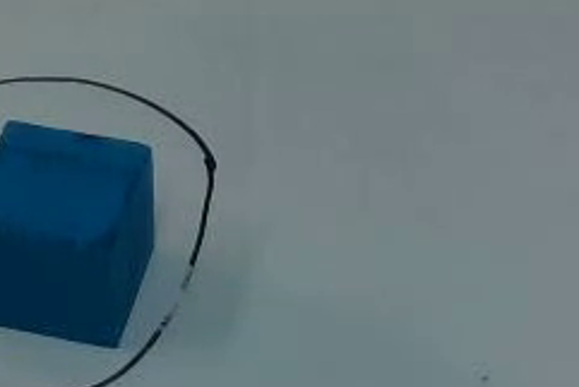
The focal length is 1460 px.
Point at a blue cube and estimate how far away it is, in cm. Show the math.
Location: (58, 229)
Opposite edges: (40, 333), (74, 134)
Size in pixels = √((74 - 40)² + (333 - 134)²) = 202 px
Physical size ≈ 6.7 cm
Distance from the camera = focal length · physical size / size in pixels = 1460 · 6.7 / 202 = 48.4 cm
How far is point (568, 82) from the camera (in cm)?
58.2
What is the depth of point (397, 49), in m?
0.59
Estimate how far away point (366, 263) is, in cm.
51.7
